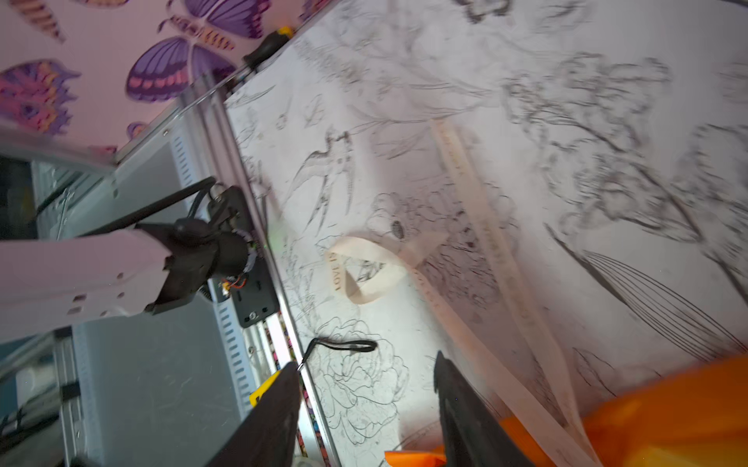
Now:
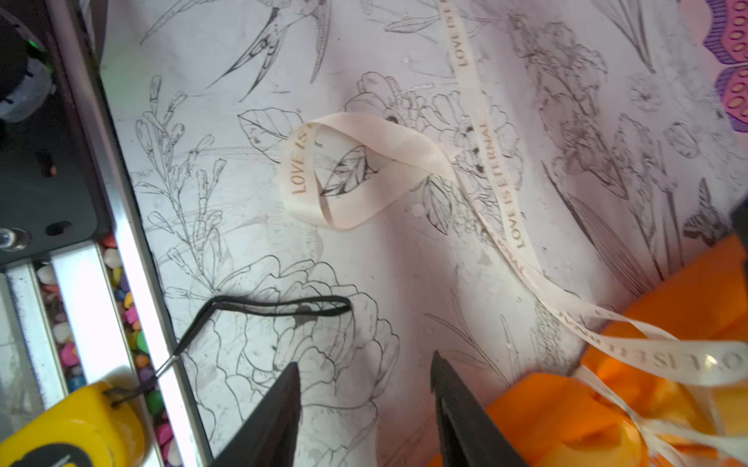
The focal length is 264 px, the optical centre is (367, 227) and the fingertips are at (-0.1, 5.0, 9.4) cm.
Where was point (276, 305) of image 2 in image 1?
[339, 344]
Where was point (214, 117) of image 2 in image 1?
[306, 248]
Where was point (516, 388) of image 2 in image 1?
[505, 420]
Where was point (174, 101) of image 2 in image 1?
[292, 244]
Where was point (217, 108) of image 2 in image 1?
[307, 243]
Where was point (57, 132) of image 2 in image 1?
[260, 271]
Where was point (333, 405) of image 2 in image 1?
[372, 400]
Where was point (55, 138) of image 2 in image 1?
[260, 274]
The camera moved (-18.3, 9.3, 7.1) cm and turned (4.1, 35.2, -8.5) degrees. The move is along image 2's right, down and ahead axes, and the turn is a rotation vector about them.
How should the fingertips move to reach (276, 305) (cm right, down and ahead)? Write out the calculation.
Match in image 1: (339, 344)
Lens distortion: small
Without the rotation = (339, 344) rotated by (-4.1, -35.2, 8.5) degrees = (99, 393)
Shift in x = 99 − 276 = -177 px
Pixels from centre = 99 − 367 = -268 px
Depth = (focal length × move right − pixels from centre × move ahead) ÷ shift = (264 × (-18.3) − (-268) × 7.1) ÷ (-177) = (-4831.2 − (-1902.8)) ÷ (-177) = -2928.4 ÷ (-177) = 16.5 cm
Right of the camera ≈ -5.7 cm
Down from the camera ≈ 4.6 cm
From the fingertips = (right, down, depth) − fingertips = (-5.7, 4.6, 16.5) − (-0.1, 5.0, 9.4) = (-5.6, -0.4, 7.1) cm
Would the fingertips close on that exact spot? no
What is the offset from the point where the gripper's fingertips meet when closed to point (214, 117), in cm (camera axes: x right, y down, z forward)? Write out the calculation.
Match in image 1: (306, 248)
Lens distortion: small
Without the rotation = (306, 248) rotated by (-4.1, -35.2, 8.5) degrees = (64, 252)
Shift in x = 64 − 214 = -150 px
Pixels from centre = 64 − 367 = -303 px
Depth = (focal length × move right − pixels from centre × move ahead) ÷ shift = (264 × (-18.3) − (-303) × 7.1) ÷ (-150) = (-4831.2 − (-2151.3)) ÷ (-150) = -2679.9 ÷ (-150) = 17.9 cm
Right of the camera ≈ -10.4 cm
Down from the camera ≈ -7.0 cm
From the fingertips = (right, down, depth) − fingertips = (-10.4, -7.0, 17.9) − (-0.1, 5.0, 9.4) = (-10.3, -12.0, 8.5) cm
Would the fingertips close on that exact spot? no
